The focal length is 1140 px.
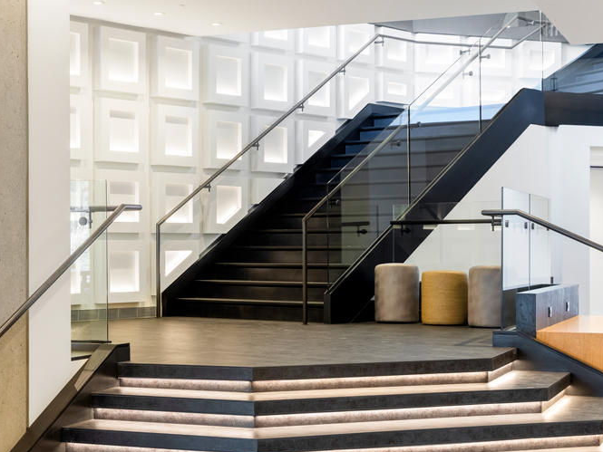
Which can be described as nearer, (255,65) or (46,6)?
(46,6)

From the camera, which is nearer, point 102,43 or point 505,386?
point 505,386

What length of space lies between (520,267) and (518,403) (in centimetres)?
177

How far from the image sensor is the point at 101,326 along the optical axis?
693 cm

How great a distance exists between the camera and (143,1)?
9402 mm

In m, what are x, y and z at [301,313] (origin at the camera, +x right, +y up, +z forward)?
(-0.01, -0.81, 10.57)

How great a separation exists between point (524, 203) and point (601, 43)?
4.85m

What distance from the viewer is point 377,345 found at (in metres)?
8.25

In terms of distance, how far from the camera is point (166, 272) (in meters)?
10.9

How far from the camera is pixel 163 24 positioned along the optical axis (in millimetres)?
10486

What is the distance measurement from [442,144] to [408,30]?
184cm

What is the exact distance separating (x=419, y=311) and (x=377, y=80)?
3.45 metres

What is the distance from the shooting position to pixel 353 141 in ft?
42.8

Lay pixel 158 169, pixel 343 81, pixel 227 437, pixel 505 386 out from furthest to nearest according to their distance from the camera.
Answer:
pixel 343 81 → pixel 158 169 → pixel 505 386 → pixel 227 437

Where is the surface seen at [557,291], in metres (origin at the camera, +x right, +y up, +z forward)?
(1.94, -0.50, 9.07)

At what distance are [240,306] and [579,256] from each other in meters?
4.29

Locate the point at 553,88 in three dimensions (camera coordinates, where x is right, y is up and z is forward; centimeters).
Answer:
(278, 153, 1325)

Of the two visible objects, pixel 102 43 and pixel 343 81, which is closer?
pixel 102 43

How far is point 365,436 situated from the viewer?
6261 mm

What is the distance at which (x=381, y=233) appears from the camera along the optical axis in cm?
1079

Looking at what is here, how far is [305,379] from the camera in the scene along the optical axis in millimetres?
6736

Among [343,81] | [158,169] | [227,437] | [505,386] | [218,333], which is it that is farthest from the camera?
[343,81]

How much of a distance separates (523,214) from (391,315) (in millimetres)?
2460
